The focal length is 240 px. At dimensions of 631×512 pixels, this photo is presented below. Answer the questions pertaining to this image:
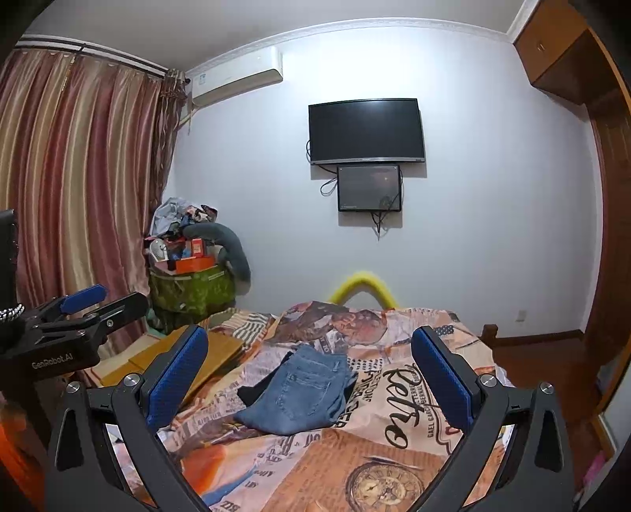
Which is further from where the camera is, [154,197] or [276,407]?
[154,197]

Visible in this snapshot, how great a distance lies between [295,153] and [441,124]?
3.366 ft

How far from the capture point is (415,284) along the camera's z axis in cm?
150.9

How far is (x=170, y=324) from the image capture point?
1737 mm

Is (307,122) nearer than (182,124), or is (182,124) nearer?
(307,122)

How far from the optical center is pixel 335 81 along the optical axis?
1377 mm

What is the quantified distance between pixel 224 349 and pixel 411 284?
1.222 meters

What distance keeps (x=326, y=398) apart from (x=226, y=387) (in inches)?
11.08

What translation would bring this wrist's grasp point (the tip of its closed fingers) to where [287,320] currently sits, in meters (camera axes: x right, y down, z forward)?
(-0.081, 0.188, 0.790)

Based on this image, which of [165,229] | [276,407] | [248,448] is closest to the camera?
[248,448]

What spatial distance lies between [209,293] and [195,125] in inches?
59.77

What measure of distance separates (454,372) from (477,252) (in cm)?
164.3

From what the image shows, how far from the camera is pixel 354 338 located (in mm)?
787

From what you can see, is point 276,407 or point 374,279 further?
point 374,279

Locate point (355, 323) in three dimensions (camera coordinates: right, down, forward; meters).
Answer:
(0.171, 0.221, 0.849)

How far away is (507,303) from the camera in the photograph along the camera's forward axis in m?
1.308

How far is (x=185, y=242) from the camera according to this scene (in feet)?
5.533

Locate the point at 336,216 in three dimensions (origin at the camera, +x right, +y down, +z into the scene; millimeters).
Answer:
(185, -300, 1588)

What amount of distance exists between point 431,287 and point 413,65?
1580 millimetres

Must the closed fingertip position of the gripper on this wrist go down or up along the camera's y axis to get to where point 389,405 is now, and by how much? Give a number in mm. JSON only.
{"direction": "down", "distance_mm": 270}

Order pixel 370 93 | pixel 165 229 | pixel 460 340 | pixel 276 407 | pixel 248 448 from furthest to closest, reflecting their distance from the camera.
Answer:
pixel 165 229, pixel 370 93, pixel 460 340, pixel 276 407, pixel 248 448

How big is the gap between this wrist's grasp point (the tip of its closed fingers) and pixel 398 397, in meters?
0.467

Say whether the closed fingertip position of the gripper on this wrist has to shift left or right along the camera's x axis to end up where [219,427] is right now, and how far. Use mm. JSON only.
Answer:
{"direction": "left", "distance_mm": 207}

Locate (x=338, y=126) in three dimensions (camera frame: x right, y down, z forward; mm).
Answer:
(196, -861, 1375)

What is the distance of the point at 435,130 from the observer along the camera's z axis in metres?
1.254

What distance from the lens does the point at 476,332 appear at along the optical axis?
1.421 m

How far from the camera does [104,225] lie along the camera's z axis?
124.4cm
